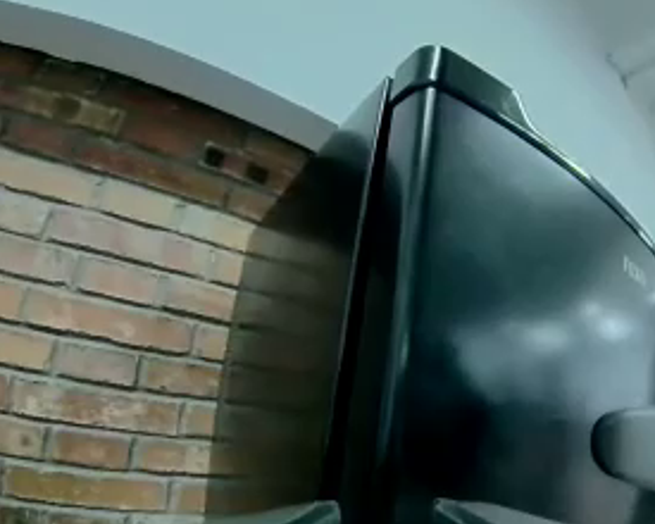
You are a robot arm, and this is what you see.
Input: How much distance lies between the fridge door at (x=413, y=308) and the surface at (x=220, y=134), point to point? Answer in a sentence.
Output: I'd say 56.5 cm.
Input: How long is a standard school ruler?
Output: About 30 cm.
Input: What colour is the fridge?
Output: Black.
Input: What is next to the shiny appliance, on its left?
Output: A brick wall.
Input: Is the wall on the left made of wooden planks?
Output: No, it's made of bricks.
